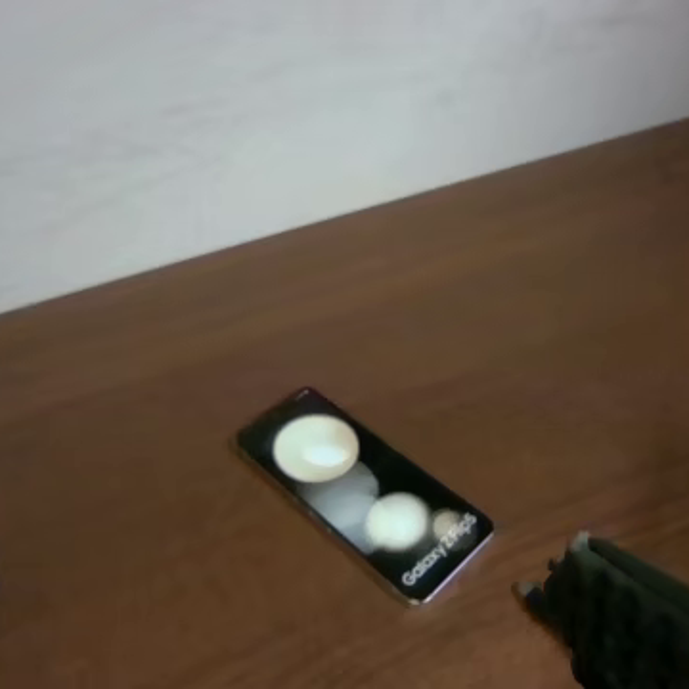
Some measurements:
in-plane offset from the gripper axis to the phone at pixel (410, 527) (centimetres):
right by 7.5 and down by 18.3
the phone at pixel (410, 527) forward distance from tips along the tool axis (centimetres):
20.9
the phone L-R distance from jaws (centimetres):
right by 7.5
